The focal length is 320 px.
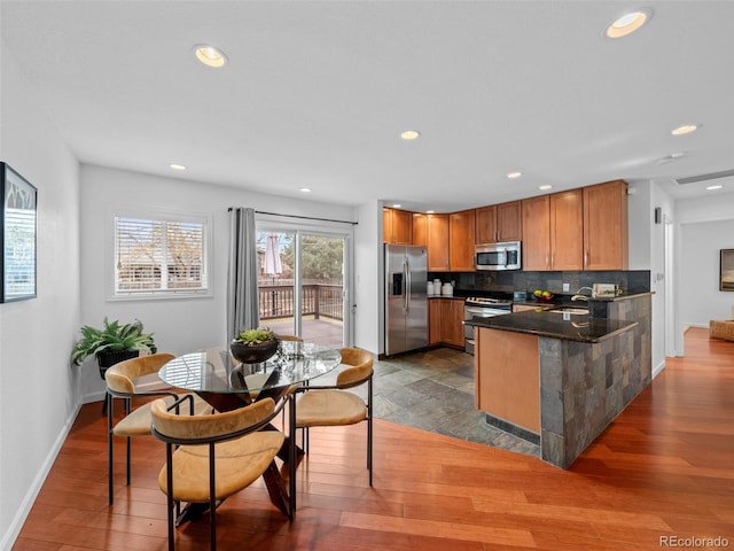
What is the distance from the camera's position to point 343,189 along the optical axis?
423cm

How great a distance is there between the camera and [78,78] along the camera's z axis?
1799 mm

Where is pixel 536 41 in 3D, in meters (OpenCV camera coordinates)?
(0.81, -1.11, 1.51)

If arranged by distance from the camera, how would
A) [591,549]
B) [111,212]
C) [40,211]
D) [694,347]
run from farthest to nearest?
[694,347], [111,212], [40,211], [591,549]

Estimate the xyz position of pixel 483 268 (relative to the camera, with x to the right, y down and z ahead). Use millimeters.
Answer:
(1955, -125, 5336)

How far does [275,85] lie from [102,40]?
2.64ft

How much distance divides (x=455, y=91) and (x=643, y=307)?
3.53 m

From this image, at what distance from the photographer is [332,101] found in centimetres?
204

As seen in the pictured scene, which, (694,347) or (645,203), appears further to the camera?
(694,347)

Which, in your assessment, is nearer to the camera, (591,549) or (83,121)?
(591,549)

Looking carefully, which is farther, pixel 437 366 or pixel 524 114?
pixel 437 366

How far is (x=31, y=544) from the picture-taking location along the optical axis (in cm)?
158

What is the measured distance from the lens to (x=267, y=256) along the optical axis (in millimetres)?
4520

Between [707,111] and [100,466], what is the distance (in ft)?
15.9

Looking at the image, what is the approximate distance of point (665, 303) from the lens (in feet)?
14.5

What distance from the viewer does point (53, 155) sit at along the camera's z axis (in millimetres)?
2342

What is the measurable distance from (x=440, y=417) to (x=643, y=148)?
9.95 ft

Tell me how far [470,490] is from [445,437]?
63cm

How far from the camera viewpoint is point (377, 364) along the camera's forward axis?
4.66 m

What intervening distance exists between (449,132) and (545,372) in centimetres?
194

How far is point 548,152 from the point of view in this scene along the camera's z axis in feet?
9.57

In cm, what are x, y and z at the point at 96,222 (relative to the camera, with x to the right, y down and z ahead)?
(-279, -55, 329)

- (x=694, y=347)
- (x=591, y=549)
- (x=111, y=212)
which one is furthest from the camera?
(x=694, y=347)
